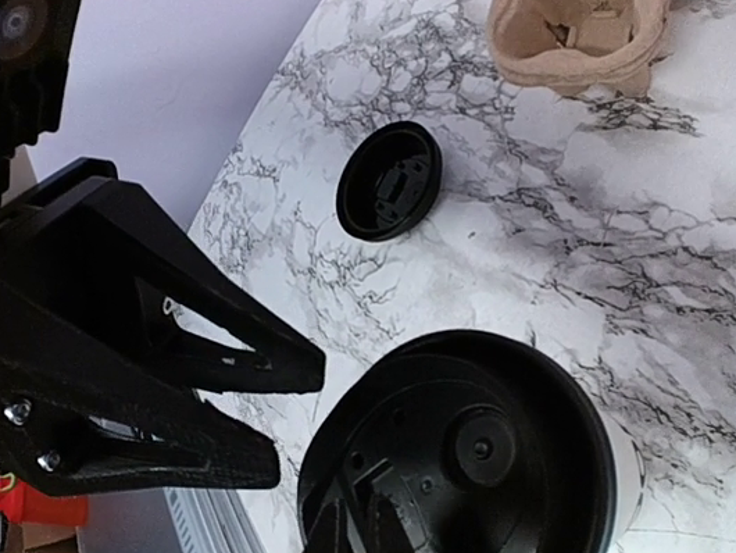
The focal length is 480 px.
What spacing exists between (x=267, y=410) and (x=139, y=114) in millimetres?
455

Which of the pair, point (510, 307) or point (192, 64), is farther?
point (192, 64)

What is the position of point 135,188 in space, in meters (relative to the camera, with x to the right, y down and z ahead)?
(-0.066, -0.025, 0.123)

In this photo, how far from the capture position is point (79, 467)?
10.4 cm

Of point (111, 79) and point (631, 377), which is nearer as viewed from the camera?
point (631, 377)

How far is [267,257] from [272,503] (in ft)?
0.745

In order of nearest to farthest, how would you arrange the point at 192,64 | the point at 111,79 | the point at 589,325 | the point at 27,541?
the point at 589,325 < the point at 111,79 < the point at 192,64 < the point at 27,541

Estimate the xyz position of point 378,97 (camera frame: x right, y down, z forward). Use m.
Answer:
(0.010, -0.157, 0.404)

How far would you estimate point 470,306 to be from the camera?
0.267 m

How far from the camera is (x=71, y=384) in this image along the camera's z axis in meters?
0.082

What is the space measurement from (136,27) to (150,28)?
0.019 meters

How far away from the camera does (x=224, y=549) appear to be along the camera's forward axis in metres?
0.361

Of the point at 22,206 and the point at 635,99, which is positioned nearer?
the point at 22,206

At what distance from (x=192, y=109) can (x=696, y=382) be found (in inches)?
25.74

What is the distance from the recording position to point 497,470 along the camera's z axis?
97 millimetres

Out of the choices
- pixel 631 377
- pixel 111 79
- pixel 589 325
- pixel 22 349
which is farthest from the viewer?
pixel 111 79

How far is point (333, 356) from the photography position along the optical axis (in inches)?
13.27

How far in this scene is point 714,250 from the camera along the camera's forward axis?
0.576ft

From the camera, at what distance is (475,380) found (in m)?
0.109

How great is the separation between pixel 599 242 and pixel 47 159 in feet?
2.148

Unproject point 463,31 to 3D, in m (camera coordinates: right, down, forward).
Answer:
(0.078, -0.197, 0.348)

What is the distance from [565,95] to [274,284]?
290 millimetres

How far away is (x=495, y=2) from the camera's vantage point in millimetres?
241
